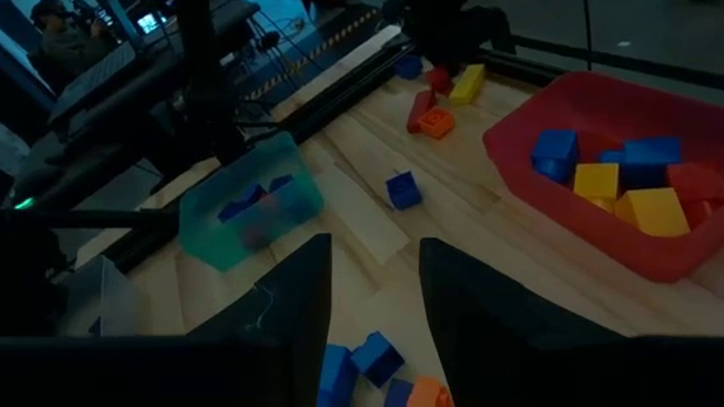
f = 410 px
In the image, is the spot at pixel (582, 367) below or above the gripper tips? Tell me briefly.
The spot at pixel (582, 367) appears below the gripper tips in the image.
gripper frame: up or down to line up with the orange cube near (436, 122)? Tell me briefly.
It's down in the gripper's frame.
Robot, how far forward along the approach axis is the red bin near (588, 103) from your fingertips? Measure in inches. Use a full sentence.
The remaining forward travel before the fingers are even with the red bin near (588, 103) is 12.1 in.
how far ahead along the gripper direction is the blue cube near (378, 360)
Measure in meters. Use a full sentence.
Moving straight along its axis, the tool tip reaches the level of the blue cube near (378, 360) after 0.157 m.
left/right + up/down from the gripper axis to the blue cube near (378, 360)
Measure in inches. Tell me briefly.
You'd move 0.7 in to the right and 7.5 in down.
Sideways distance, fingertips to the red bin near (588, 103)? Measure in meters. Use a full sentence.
The left/right displacement of the red bin near (588, 103) relative to the tool tip is 0.233 m to the right.
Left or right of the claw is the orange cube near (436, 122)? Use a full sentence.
From the hand's current position, the orange cube near (436, 122) is to the right.
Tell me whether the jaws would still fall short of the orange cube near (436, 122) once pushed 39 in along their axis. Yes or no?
No.
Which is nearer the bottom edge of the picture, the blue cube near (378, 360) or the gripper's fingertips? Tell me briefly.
The blue cube near (378, 360) is closer to the bottom edge than the gripper's fingertips.
